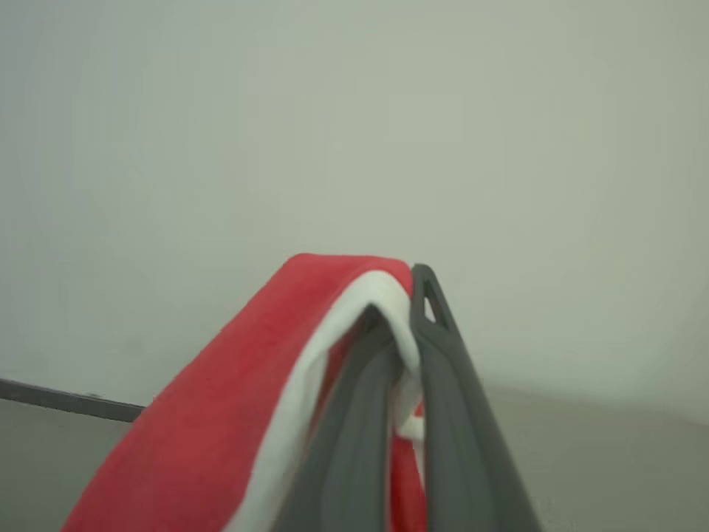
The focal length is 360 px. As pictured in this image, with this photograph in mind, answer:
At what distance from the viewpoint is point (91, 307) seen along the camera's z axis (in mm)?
657

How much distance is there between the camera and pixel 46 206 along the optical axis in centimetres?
57.8

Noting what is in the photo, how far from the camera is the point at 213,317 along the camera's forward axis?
0.652 m

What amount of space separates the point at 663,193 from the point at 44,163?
0.900m

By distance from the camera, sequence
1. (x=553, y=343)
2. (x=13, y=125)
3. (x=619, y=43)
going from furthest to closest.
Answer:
(x=553, y=343) → (x=13, y=125) → (x=619, y=43)

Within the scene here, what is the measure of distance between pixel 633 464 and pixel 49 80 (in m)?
0.904

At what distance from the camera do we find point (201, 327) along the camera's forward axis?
663mm

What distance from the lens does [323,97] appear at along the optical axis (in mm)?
478

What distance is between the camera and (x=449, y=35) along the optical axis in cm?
42.9

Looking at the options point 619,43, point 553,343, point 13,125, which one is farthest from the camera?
point 553,343

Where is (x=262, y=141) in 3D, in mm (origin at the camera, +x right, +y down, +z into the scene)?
(-123, -170, 511)

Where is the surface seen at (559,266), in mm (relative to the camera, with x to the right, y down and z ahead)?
(331, 1, 557)

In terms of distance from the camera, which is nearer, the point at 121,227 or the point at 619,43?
the point at 619,43

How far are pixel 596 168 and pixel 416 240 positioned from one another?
0.905 ft

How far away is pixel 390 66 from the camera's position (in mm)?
453

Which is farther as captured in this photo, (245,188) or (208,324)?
(208,324)

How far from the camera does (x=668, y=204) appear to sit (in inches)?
19.50

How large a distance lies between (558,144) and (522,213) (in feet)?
0.346

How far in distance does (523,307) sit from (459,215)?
0.675 ft

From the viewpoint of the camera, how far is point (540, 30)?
0.415 m

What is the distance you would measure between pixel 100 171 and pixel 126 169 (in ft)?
0.128

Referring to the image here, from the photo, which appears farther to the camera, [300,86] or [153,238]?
[153,238]

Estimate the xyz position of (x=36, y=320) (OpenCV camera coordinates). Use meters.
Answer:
(-0.554, 0.095, 0.676)
